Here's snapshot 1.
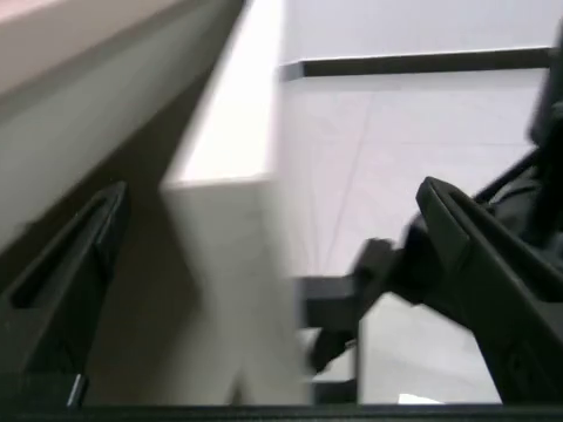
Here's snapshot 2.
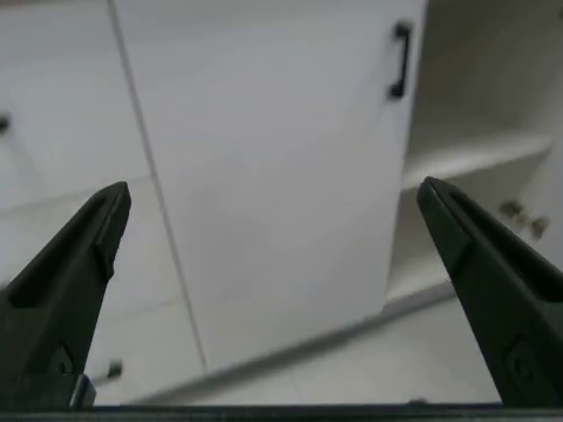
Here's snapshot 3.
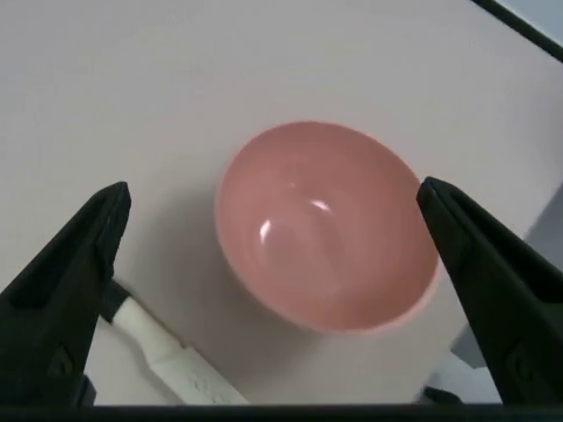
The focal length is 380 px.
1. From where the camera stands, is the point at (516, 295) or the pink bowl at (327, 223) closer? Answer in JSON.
{"estimate": "point at (516, 295)"}
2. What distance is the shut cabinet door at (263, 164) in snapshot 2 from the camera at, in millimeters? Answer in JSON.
{"estimate_mm": 547}
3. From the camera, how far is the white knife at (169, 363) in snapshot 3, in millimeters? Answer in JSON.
{"estimate_mm": 247}
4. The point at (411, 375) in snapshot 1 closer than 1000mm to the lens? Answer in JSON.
{"estimate": true}
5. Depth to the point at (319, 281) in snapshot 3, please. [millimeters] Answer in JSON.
{"estimate_mm": 304}
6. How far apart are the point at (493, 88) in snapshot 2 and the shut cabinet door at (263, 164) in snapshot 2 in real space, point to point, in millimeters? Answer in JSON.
{"estimate_mm": 632}
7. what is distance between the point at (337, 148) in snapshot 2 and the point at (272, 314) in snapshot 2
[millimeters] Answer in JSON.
{"estimate_mm": 329}
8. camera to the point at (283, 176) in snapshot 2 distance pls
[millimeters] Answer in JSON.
{"estimate_mm": 570}
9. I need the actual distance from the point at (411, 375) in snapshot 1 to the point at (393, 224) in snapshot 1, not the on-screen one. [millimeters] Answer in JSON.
{"estimate_mm": 474}
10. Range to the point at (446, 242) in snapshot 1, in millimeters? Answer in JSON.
{"estimate_mm": 115}
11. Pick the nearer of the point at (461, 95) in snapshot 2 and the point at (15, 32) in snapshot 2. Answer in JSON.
{"estimate": "point at (15, 32) in snapshot 2"}
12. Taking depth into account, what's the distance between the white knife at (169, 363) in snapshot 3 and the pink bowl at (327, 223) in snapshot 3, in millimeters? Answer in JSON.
{"estimate_mm": 163}
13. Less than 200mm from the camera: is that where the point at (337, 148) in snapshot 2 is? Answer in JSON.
{"estimate": false}
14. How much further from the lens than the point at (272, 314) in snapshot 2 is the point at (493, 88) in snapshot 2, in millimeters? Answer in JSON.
{"estimate_mm": 176}
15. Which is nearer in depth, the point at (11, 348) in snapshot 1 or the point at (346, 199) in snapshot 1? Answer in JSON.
{"estimate": "point at (11, 348) in snapshot 1"}
